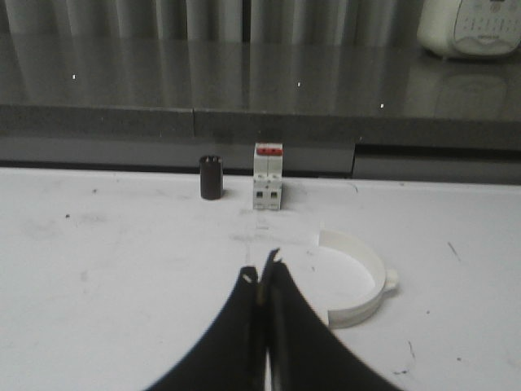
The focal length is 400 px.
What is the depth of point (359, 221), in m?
0.488
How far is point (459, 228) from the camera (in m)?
0.480
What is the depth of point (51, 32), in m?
1.167
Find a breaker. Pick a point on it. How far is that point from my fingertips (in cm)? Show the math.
Where the fingertips would meet: at (268, 296), depth: about 11.7 cm
Breaker: at (269, 154), depth: about 48.8 cm
Ahead = object depth - fingertip depth = 48.8 - 11.7 = 37.1 cm
Right of the fingertips: about 1.1 cm
Down from the fingertips: about -7.1 cm
Straight-line distance = sqrt(ahead^2 + right^2 + down^2) = sqrt(37.1^2 + 1.1^2 + (-7.1)^2) = 37.8 cm
